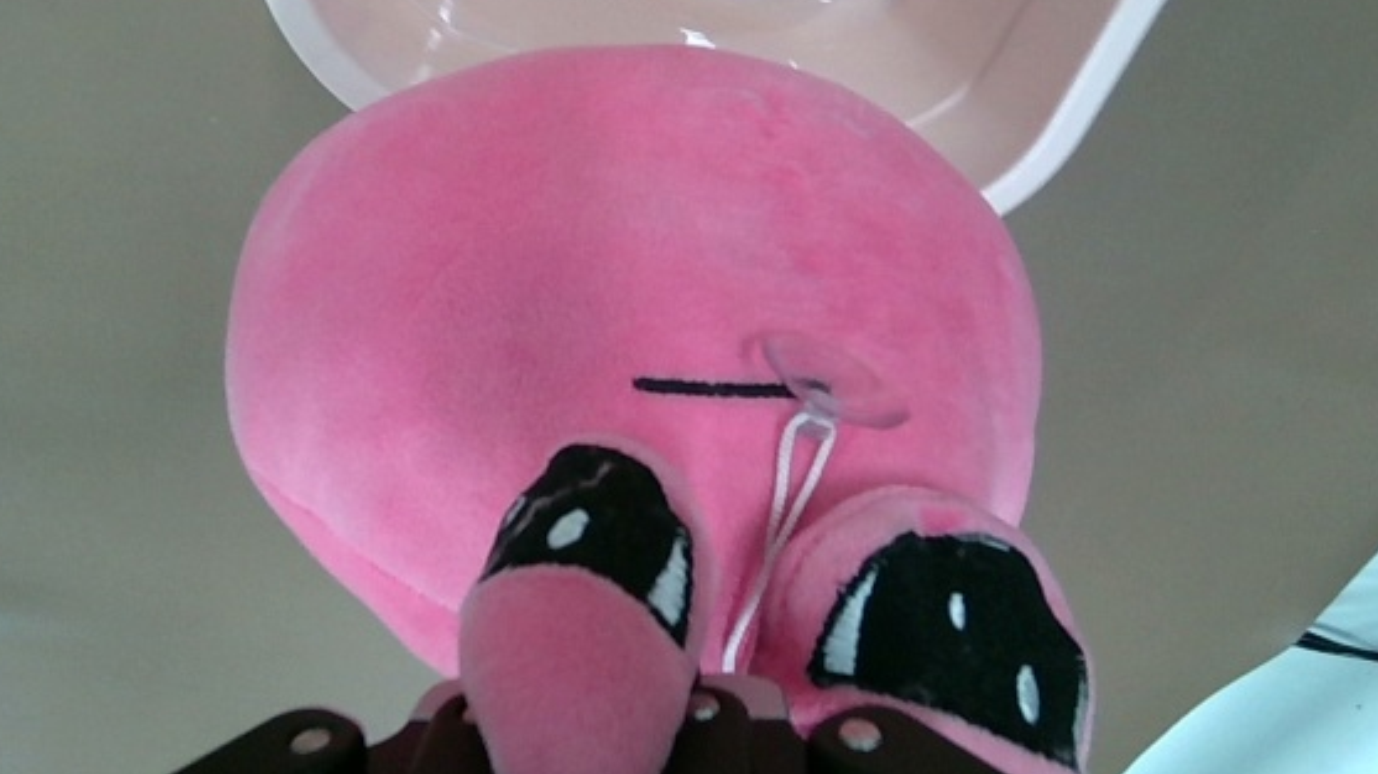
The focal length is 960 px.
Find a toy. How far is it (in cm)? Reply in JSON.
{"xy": [634, 352], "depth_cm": 16.7}
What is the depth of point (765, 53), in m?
0.39
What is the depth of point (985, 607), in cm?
13.9
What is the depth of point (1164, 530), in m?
0.60
